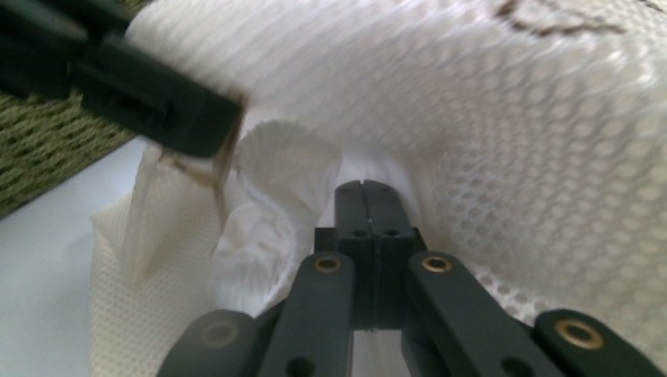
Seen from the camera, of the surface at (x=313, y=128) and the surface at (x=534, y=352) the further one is the surface at (x=313, y=128).
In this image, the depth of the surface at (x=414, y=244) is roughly 8.1 centimeters.
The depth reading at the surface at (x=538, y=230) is 8.1 centimeters.
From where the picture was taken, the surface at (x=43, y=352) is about 17.6 centimeters away.
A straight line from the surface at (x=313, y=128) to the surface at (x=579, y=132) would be 6.4 centimeters long.
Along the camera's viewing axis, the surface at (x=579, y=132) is 7.1 centimeters out.
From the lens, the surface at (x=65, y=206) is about 24.4 centimeters away.
